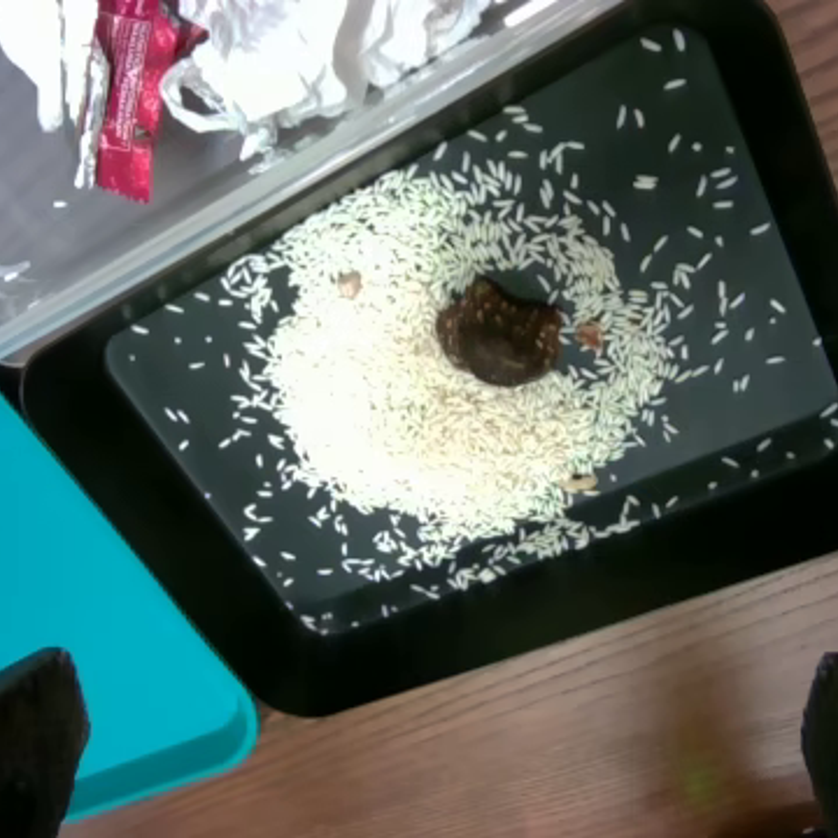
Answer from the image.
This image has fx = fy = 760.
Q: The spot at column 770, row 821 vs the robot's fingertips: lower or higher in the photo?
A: Lower.
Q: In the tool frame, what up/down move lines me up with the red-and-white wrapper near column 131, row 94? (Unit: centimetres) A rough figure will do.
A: Up by 7 centimetres.
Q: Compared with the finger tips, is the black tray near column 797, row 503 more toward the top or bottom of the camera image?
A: Top.
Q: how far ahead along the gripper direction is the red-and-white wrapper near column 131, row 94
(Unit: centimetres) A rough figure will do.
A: 17 centimetres.
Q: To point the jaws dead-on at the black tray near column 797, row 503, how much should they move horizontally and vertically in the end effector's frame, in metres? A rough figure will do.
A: Right by 0.13 metres, down by 0.08 metres.
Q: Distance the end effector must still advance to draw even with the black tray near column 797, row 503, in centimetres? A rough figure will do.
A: 17 centimetres.
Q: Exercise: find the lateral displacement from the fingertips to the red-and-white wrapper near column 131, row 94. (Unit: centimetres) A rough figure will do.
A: Left by 9 centimetres.
